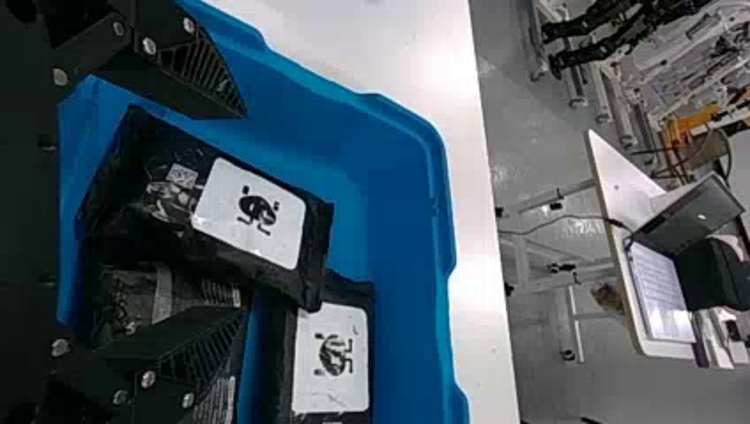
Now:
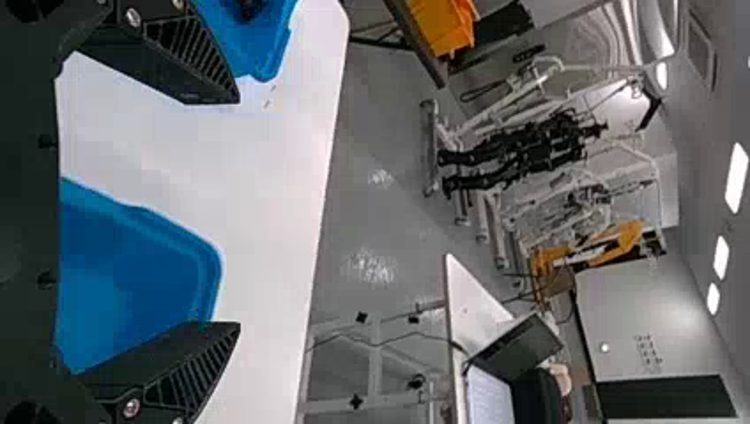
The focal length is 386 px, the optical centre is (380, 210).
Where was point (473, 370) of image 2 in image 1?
[635, 245]
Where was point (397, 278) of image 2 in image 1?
[516, 173]
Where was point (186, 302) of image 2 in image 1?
[423, 180]
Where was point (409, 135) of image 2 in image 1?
[505, 15]
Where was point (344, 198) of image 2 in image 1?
hidden
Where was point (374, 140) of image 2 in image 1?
hidden
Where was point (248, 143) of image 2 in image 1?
[404, 33]
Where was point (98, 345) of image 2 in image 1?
[355, 228]
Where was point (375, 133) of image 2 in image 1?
hidden
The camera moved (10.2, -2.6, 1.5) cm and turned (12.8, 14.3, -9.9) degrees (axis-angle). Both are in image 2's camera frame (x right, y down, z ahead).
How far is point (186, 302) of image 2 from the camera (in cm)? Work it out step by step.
Same point in image 1: (423, 180)
Lens distortion: small
Corrected for the turn = (423, 180) rotated by (-12.8, -14.3, 9.9) degrees = (323, 266)
Shift in x = 323 − 186 = 137 px
Pixels from centre = 323 − 380 = -57 px
Depth = (focal length × move right − pixels from centre × move ahead) ÷ shift = (386 × 10.2 − (-57) × 1.5) ÷ 137 = (3937.2 − (-85.5)) ÷ 137 = 4022.7 ÷ 137 = 29.4 cm
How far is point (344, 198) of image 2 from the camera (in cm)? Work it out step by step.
Same point in image 1: hidden, so can't triangulate
Depth by eye ≈ 214.2 cm
